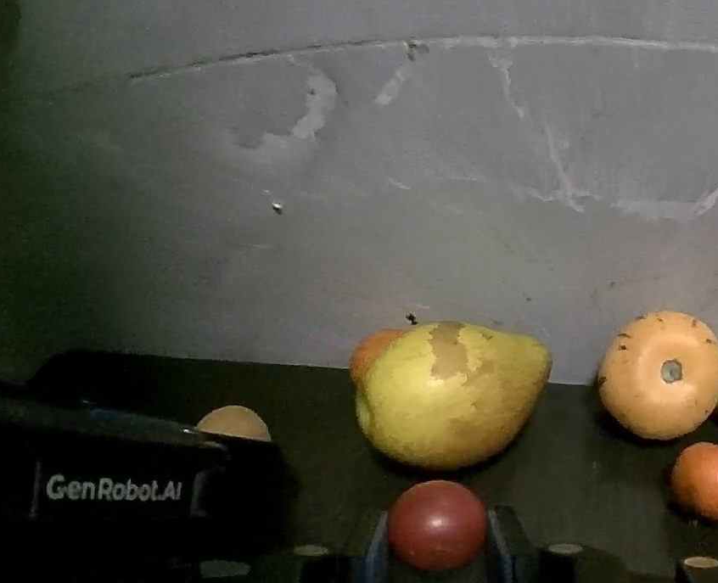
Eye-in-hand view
Range to point (437, 554)? Use cm. Format: JSON
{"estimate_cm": 14.1}

Tell me how far into the scene point (440, 222) sits, measured from the camera. Use cm. Format: JSON
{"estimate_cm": 23.1}

what's the real distance point (705, 415) to point (112, 133)
Use cm. Format: JSON
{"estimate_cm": 25.9}

Of point (400, 354) and point (334, 419), which lies nearer to the camera? Format: JSON
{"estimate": "point (400, 354)"}

how far away is point (334, 419) from point (528, 327)
Use cm. Format: JSON
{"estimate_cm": 8.5}

Farther one, point (112, 133) or point (705, 415)? Format: JSON
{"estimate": "point (112, 133)"}

